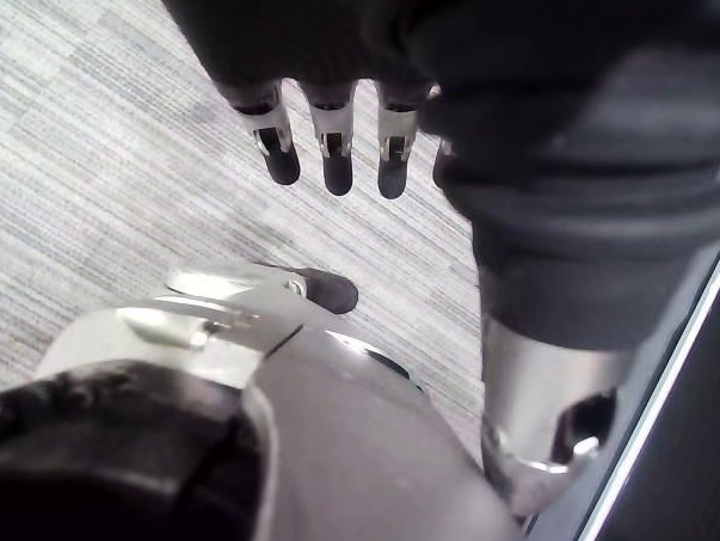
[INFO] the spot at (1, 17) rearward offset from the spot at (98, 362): 40.4 cm
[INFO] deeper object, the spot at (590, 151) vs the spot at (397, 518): the spot at (397, 518)
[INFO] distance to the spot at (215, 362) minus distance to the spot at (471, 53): 6.4 cm
